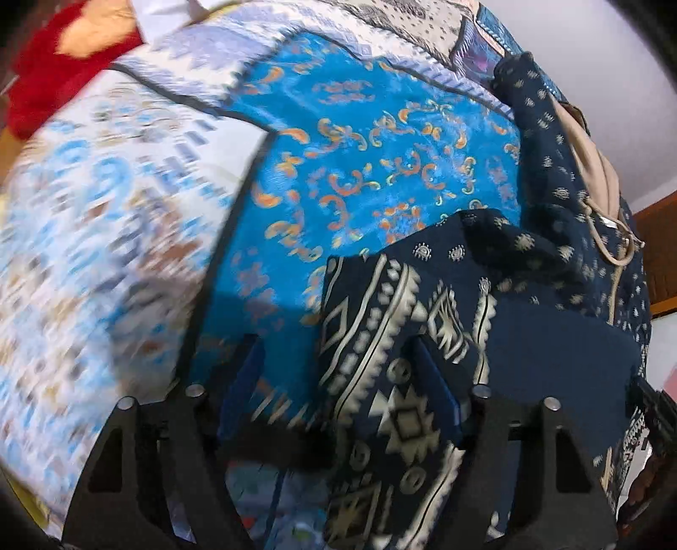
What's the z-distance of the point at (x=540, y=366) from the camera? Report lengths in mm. roughly 123 millimetres
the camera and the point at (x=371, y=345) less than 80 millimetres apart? no
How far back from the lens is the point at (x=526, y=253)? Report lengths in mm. roughly 127 millimetres
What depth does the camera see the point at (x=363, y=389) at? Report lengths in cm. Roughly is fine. roughly 9 centimetres
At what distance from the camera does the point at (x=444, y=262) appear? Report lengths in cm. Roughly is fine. roughly 14 centimetres
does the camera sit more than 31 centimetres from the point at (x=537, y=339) no
